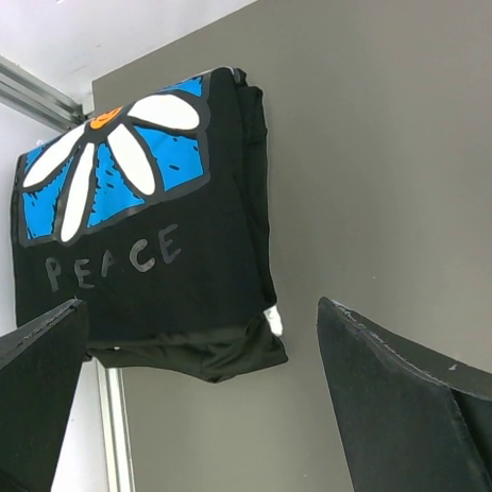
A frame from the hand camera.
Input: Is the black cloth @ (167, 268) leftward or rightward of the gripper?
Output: Left.
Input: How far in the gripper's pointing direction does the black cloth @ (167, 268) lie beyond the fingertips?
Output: 4.5 in.
